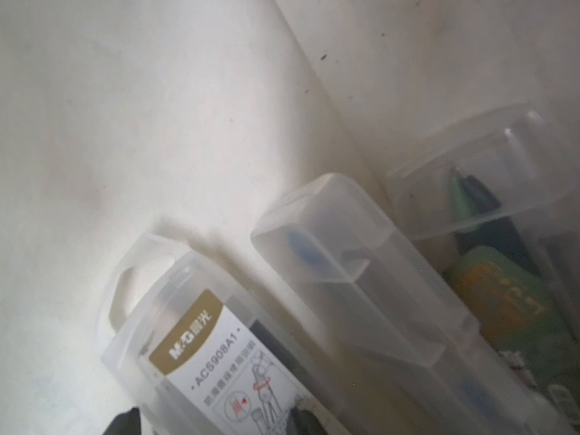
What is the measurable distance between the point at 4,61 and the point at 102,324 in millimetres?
73

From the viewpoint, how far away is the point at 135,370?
8.2 centimetres

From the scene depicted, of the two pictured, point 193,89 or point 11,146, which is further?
point 193,89

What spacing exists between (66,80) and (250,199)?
0.06 m

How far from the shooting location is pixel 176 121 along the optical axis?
0.10m

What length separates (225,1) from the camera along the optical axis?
0.365 feet

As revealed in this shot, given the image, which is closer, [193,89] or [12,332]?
[12,332]

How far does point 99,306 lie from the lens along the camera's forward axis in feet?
0.30

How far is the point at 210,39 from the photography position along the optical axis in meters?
0.11

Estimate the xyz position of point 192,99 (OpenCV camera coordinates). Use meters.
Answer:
(-0.031, -0.035, 0.106)

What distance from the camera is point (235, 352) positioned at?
0.09 metres

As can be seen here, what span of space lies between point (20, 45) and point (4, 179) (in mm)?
35

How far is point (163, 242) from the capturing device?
0.10m

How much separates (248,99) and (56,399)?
10.5cm

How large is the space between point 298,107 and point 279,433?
3.64 inches

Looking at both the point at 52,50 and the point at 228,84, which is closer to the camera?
the point at 52,50

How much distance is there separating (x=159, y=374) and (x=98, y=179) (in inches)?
2.12

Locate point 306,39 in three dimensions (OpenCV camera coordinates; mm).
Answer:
(4, -56, 125)

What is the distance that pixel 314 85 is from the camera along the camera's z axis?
12.4cm

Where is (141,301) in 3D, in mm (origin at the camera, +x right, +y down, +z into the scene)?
(-40, 21, 87)

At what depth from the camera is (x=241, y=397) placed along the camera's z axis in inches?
3.42
